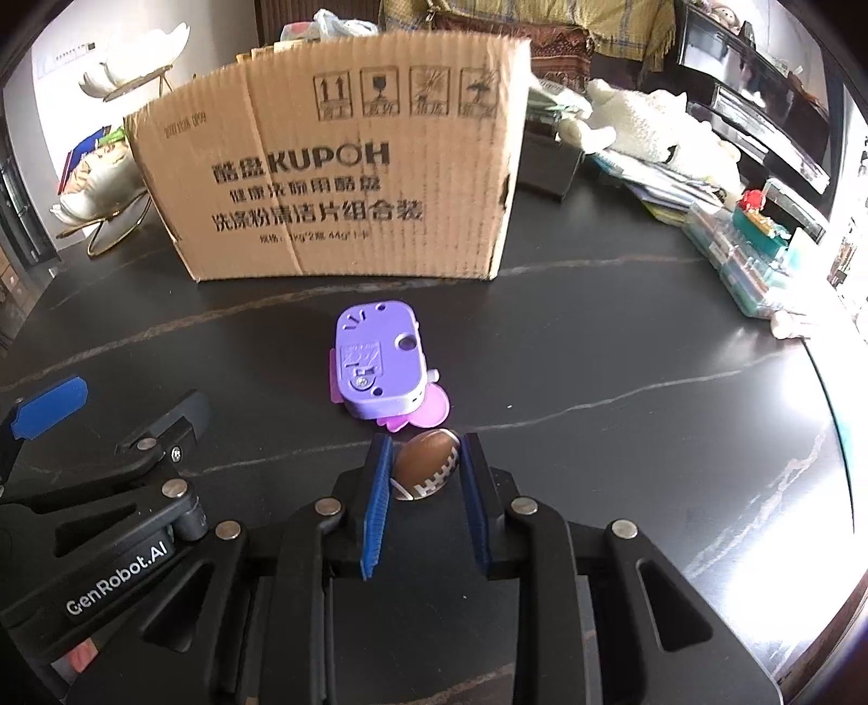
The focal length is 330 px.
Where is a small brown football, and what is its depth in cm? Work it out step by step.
Position in the image: (426, 461)
Opposite edges: (401, 449), (446, 481)
Size in the image = √((446 - 401)² + (481 - 449)²) = 55 px
Physical size ≈ 1.9 cm
Depth = focal length × physical size / size in the image = 330 × 1.9 / 55 = 11.4 cm
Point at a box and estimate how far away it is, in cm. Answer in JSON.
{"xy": [372, 155], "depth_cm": 14.3}
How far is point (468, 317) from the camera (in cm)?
19.8
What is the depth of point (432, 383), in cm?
15.7
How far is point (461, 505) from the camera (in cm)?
13.4
